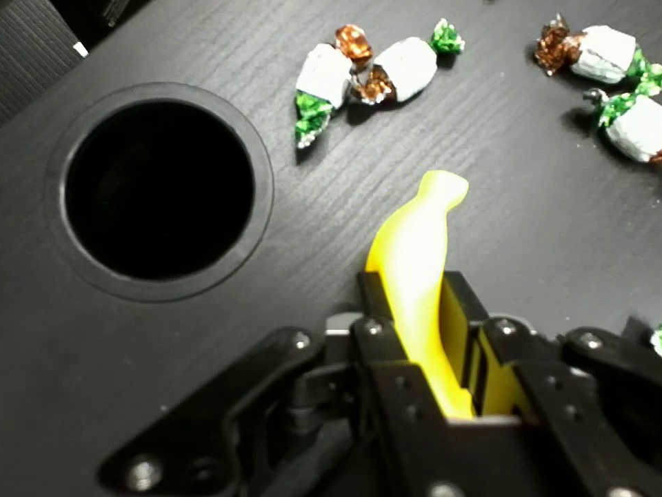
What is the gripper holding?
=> The gripper is holding a yellow banana that looks like a toy.
depth check: pixel 290,23 beyond pixel 94,419? (yes/no)
=> yes
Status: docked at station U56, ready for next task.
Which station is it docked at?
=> It is docked at station U56.
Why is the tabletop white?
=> It isn't; it's dark grey or black.
How far are the banana located at 412,241 and pixel 367,24 from each other? Reply in plain English.
=> It's about 0.108 m.
How far into the scene is pixel 459,36, counting from the camera? Reply in plain English.
=> About 0.225 m.
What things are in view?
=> Banana, wrapped candies, round black hole, gripper
